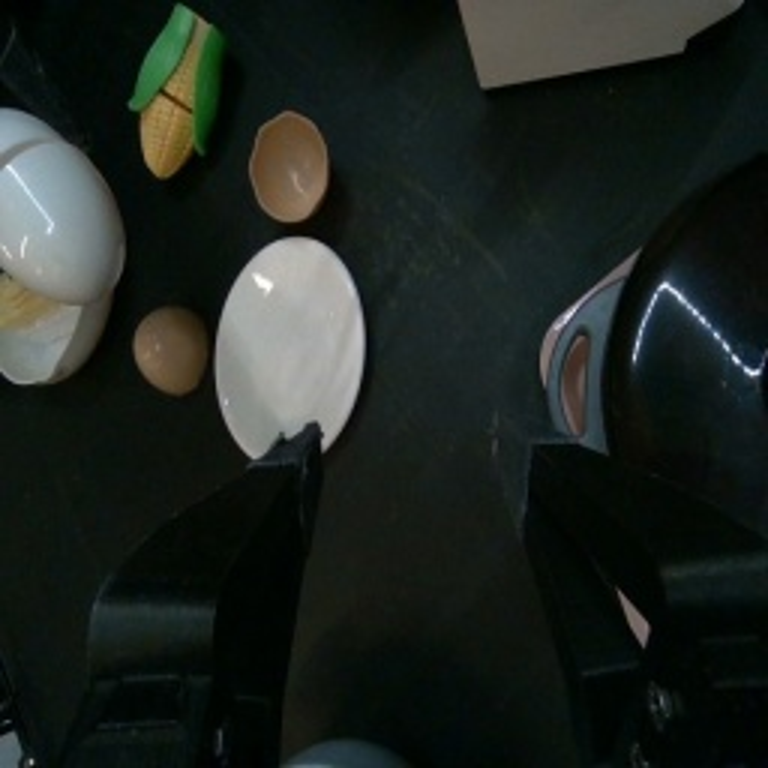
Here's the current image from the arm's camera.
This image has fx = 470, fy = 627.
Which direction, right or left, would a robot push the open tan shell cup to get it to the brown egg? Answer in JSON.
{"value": "left"}

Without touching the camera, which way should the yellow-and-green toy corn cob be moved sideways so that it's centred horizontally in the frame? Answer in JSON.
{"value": "right"}

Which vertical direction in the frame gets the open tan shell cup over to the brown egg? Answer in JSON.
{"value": "down"}

